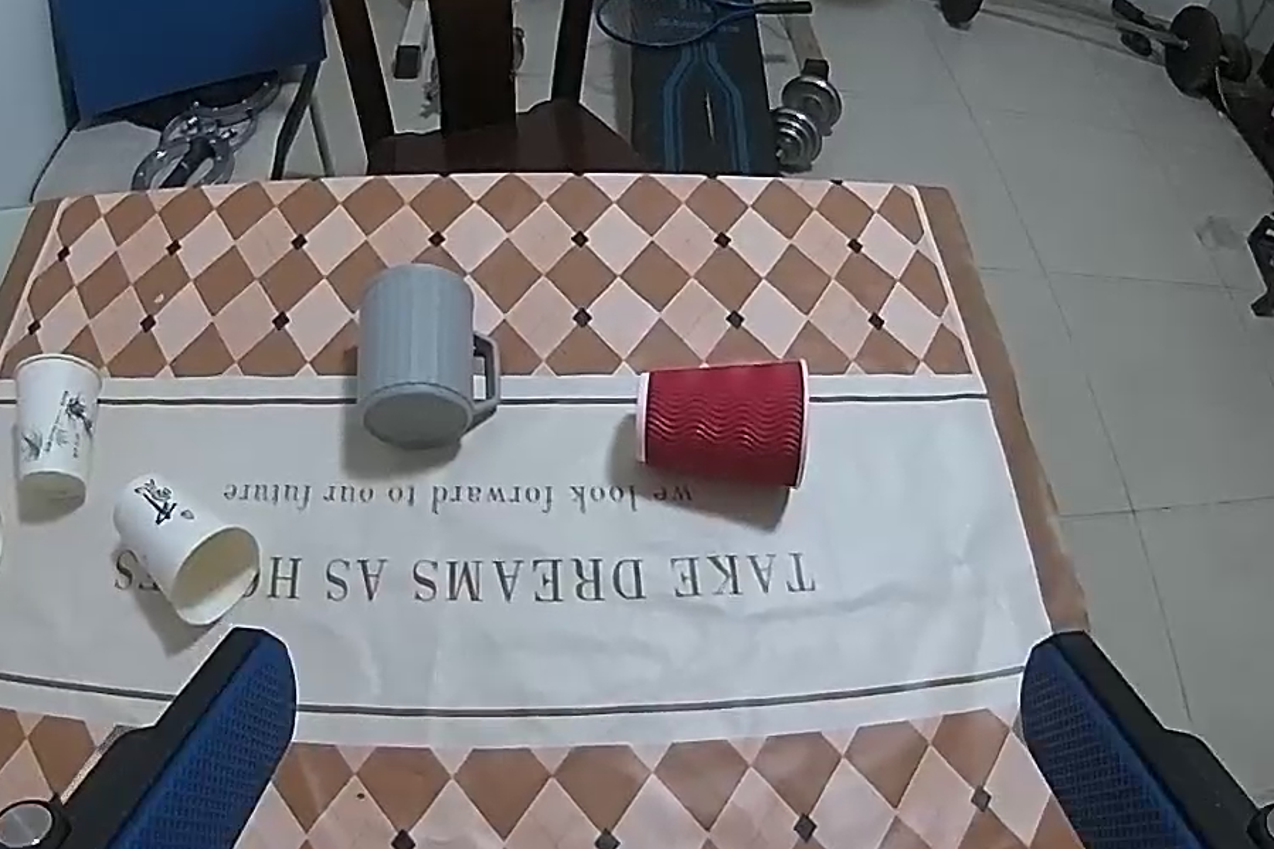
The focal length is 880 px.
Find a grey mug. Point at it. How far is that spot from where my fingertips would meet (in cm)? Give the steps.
Where the fingertips would meet: at (664, 629), depth ≈ 12.9 cm
Grey mug: at (421, 370), depth ≈ 54.8 cm
Ahead = object depth - fingertip depth = 54.8 - 12.9 = 41.9 cm
Right of the fingertips ≈ -15.2 cm
Down from the fingertips ≈ -4.8 cm
Distance = √(ahead² + right² + down²) = √(41.9² + (-15.2)² + (-4.8)²) = 44.8 cm
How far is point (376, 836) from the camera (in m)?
0.448
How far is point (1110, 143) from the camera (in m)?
2.160
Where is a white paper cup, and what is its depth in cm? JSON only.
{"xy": [53, 424], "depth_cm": 51.0}
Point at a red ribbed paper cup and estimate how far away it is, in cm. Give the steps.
Pixel: (720, 424)
Opposite edges: (637, 425), (807, 425)
Size in pixels = 807 - 637 = 170 px
Physical size ≈ 10.9 cm
Distance = focal length · physical size / size in pixels = 880 · 10.9 / 170 = 56.4 cm
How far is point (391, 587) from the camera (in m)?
0.539
